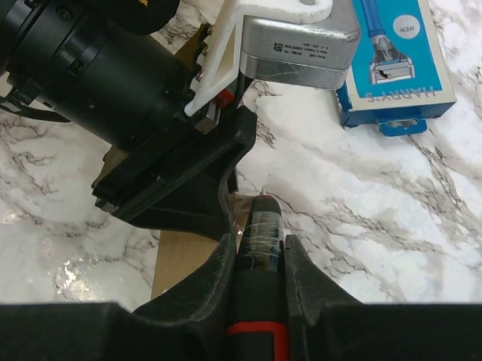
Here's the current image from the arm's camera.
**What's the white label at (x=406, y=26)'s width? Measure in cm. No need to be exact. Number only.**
3

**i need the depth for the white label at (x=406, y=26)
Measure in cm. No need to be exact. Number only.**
37

